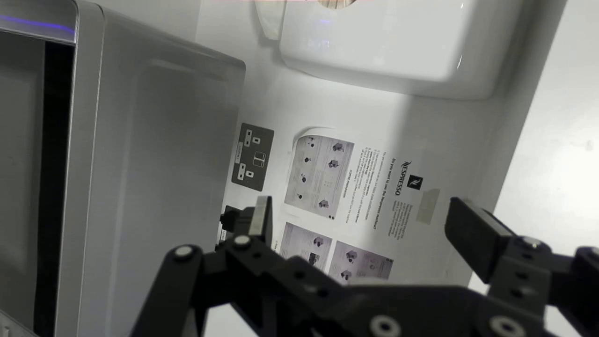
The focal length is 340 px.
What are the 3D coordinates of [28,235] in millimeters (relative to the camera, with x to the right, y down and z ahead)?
(-301, 72, 382)

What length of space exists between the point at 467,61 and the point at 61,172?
1.880ft

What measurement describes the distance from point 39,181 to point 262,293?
381mm

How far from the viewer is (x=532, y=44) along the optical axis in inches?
20.16

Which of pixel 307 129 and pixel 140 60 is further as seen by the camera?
pixel 307 129

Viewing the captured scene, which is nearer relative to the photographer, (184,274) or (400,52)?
(184,274)

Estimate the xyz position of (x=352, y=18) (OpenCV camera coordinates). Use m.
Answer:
(0.093, -0.267, 0.604)

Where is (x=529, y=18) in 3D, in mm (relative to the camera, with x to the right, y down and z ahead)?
(365, -241, 546)

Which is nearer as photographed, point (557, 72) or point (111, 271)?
point (557, 72)

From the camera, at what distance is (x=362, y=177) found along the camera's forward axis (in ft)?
2.274

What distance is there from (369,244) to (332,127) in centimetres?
25.3

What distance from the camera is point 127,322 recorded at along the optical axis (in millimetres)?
471

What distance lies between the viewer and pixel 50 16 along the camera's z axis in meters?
0.333

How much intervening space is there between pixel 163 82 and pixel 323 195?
404mm

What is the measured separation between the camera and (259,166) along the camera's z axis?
30.66 inches

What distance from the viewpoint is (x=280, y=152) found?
0.758 m

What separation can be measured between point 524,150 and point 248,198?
57.5cm

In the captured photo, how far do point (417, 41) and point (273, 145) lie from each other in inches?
14.01

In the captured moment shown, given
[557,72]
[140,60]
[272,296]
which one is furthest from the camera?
[140,60]

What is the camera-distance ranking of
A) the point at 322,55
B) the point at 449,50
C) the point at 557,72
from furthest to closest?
the point at 322,55, the point at 449,50, the point at 557,72

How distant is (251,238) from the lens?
118mm

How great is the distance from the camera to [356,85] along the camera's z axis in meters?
0.687

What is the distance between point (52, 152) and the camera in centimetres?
35.7
